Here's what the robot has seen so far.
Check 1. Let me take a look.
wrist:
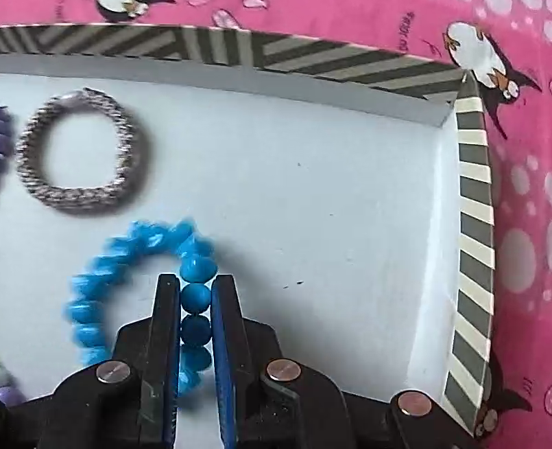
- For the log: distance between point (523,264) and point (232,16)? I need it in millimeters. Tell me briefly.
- Looks like 172 mm.
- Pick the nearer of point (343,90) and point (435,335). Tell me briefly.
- Point (435,335), it seems.
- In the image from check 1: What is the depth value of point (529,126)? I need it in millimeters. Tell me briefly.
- Close to 166 mm.
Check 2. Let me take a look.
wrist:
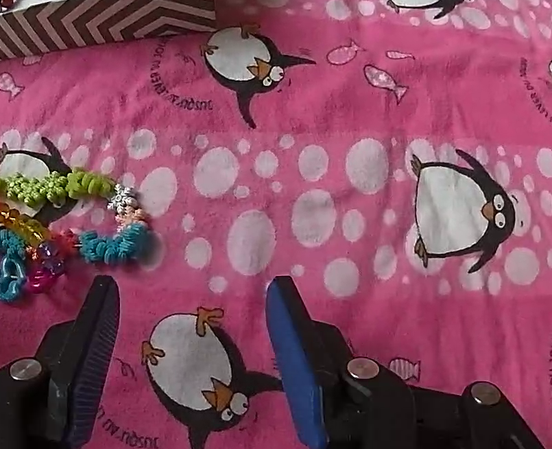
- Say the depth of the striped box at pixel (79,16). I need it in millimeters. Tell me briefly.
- Maybe 164 mm.
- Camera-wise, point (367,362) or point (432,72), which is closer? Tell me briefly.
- point (367,362)
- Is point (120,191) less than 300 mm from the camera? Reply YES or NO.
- YES
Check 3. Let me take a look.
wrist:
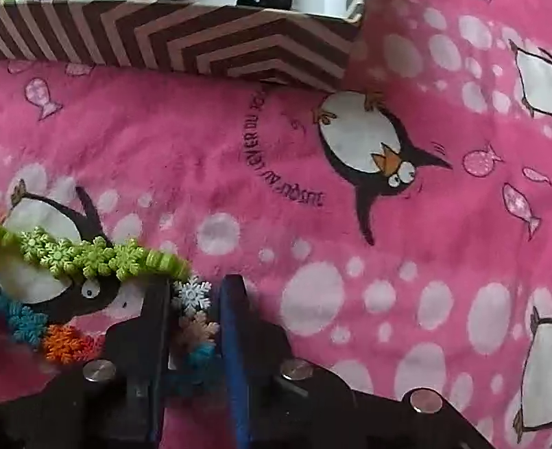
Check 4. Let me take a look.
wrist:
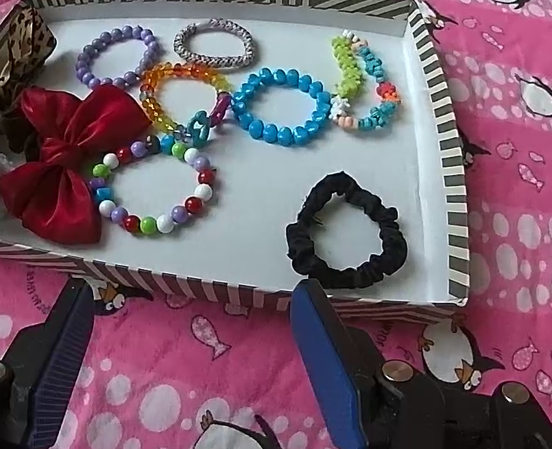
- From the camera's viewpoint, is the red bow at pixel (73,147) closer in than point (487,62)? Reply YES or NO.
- YES
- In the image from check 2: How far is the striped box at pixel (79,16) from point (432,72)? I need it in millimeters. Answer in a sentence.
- The distance is about 171 mm.
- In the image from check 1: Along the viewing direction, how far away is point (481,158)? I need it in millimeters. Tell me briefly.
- Depth: 122 mm.
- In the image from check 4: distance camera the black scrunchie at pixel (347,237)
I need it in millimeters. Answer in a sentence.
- It's about 226 mm away.
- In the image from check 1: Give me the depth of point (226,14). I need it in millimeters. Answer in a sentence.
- I'd estimate 189 mm.
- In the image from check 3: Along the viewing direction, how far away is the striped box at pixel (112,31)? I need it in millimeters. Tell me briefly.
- Looks like 127 mm.
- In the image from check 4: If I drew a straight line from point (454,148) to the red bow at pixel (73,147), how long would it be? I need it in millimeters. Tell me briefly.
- About 217 mm apart.
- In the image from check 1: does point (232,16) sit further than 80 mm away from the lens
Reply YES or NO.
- YES
